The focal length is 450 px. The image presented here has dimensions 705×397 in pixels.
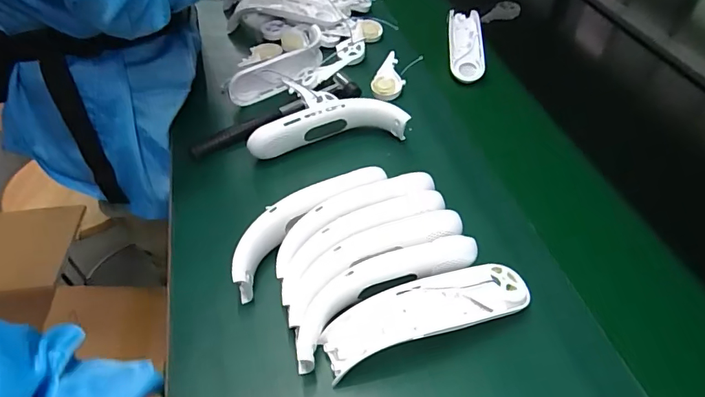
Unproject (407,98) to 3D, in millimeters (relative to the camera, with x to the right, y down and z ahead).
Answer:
(80, -145, 655)

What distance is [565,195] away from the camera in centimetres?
60.9

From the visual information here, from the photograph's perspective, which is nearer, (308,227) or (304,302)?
(304,302)

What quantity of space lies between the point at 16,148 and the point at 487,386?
0.634 metres

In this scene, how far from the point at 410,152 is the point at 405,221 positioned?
175 mm

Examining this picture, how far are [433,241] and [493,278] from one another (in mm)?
65

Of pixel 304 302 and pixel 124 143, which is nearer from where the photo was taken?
pixel 304 302

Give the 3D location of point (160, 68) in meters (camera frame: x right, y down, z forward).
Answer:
(-0.244, -0.166, 0.573)

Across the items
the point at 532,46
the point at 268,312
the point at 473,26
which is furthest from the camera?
the point at 532,46

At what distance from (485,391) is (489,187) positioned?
26.4 centimetres

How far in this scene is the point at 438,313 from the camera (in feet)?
1.313

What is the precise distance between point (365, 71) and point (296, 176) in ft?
0.782

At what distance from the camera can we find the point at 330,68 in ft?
2.189

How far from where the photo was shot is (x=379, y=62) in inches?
27.49

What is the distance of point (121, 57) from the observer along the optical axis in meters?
0.542

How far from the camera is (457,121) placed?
0.658 metres

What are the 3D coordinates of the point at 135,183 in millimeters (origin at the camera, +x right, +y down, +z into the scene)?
(-285, -20, 590)

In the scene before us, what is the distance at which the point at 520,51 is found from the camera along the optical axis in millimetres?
1875

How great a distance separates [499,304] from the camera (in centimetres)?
40.1

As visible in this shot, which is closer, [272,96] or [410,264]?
[410,264]

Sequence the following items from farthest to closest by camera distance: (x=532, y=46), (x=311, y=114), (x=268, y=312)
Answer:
(x=532, y=46) → (x=311, y=114) → (x=268, y=312)

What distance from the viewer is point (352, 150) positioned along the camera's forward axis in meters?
0.586

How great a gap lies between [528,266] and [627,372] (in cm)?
12.8
